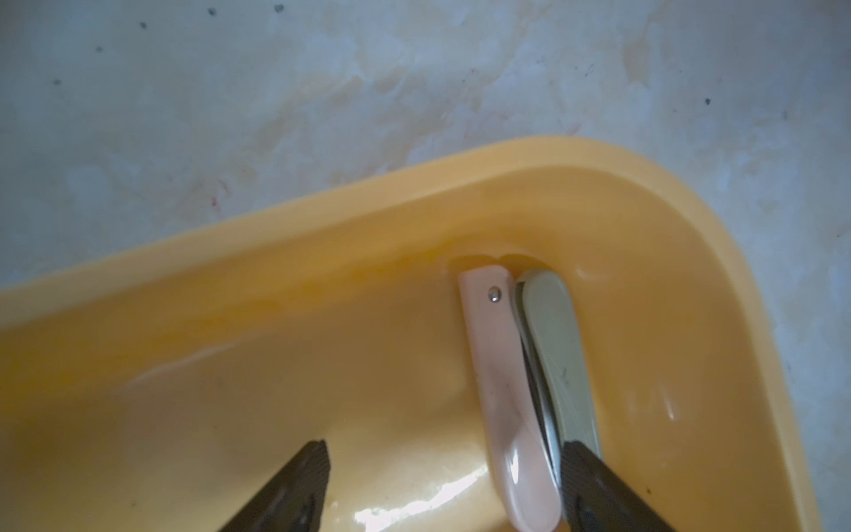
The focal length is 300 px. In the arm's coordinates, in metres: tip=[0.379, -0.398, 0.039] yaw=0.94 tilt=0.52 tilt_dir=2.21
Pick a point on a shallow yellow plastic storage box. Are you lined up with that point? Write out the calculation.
Shallow yellow plastic storage box: at (270, 331)
Where the gripper would land: (426, 427)
Offset right in the picture: about -0.051 m
Offset up in the picture: about 0.033 m
Picture right, in the arm's axes = (cos(yaw), sin(yaw)) = (cos(0.94), sin(0.94)) = (0.590, 0.808)
Picture up, in the arm's axes = (-sin(yaw), cos(yaw)) = (-0.808, 0.590)
Move = offset right * picture right + offset up * picture up = -0.051 * (0.590, 0.808) + 0.033 * (-0.808, 0.590) = (-0.057, -0.022) m
New position = tip + move = (0.379, -0.398) + (-0.057, -0.022) = (0.322, -0.420) m
Length of the move = sqrt((-0.057)^2 + (-0.022)^2) = 0.061 m
Lined up (within 0.02 m)? 0.061 >= 0.02, so no
